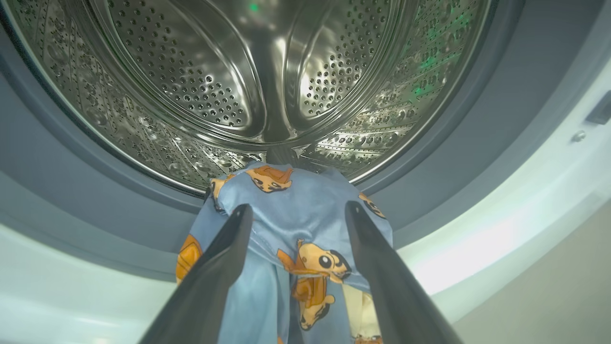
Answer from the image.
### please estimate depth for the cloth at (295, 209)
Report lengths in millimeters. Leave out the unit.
160

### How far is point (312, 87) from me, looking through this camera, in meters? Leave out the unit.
0.429

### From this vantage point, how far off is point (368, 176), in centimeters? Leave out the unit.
23.9

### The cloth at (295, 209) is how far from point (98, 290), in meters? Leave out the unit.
0.139

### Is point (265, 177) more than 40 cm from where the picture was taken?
no

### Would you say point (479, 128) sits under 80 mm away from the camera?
no

